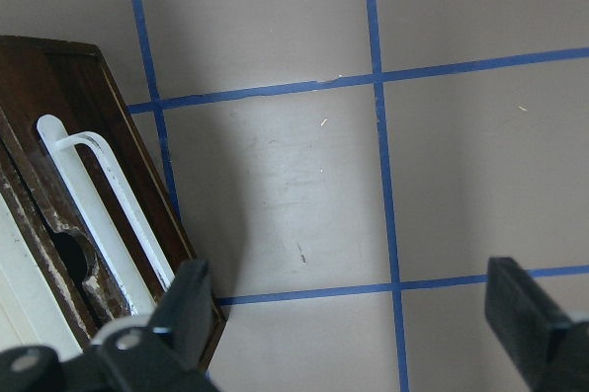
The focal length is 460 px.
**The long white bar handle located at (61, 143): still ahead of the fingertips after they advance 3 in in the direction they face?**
Yes

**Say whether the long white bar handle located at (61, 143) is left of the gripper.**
Yes

